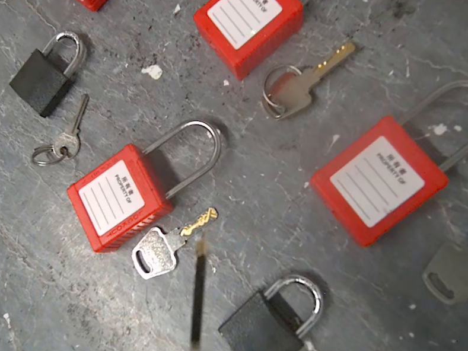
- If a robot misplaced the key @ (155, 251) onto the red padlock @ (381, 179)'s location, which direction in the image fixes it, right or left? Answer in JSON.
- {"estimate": "left"}
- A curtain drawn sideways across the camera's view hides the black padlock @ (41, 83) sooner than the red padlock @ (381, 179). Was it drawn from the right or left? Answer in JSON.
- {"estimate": "left"}
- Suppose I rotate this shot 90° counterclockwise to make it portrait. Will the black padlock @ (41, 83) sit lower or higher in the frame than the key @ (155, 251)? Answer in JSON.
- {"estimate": "lower"}
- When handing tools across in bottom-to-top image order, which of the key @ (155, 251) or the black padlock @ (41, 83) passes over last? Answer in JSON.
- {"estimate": "the black padlock"}
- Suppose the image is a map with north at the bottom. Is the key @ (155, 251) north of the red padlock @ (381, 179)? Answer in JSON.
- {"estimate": "yes"}
